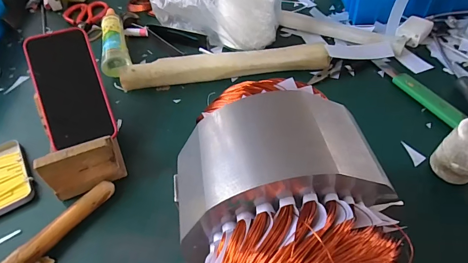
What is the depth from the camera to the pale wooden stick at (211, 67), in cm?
53.2
